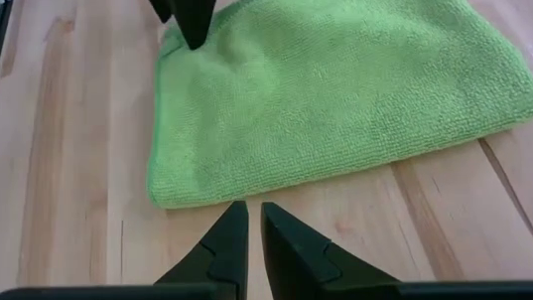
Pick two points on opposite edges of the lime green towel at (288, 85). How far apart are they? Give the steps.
True size: about 21.0 cm
Endpoints: (155, 117), (501, 36)
Size in pixels = sqrt((501 - 155)^2 + (117 - 36)^2) = 355 px
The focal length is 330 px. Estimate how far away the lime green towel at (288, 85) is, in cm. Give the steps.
Depth = focal length * true size / size in pixels = 330 * 21.0 / 355 = 19.5 cm
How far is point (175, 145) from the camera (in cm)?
22.0
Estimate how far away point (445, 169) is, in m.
0.166
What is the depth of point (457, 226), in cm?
15.5
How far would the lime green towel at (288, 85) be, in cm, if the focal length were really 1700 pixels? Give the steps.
Depth = focal length * true size / size in pixels = 1700 * 21.0 / 355 = 100.6 cm
